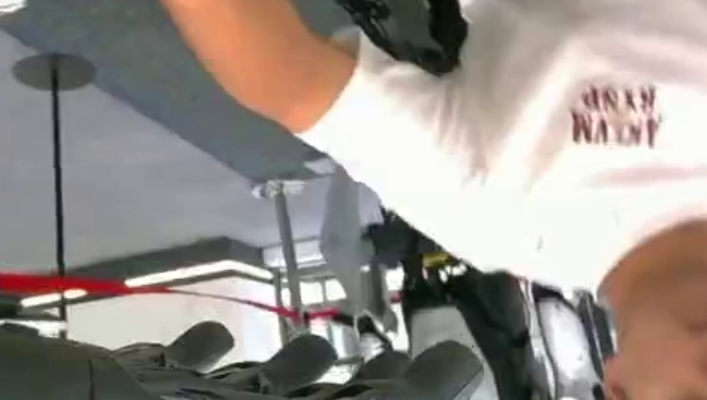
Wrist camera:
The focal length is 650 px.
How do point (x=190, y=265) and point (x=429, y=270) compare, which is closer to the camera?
Point (x=429, y=270)
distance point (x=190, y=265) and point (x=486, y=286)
Approx. 4.06 m
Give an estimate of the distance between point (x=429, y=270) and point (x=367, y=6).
Approx. 0.84 m
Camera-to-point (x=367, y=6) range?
Approx. 2.06 m
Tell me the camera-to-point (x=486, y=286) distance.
Approx. 1.82 m
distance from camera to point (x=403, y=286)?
Approx. 1.94 m
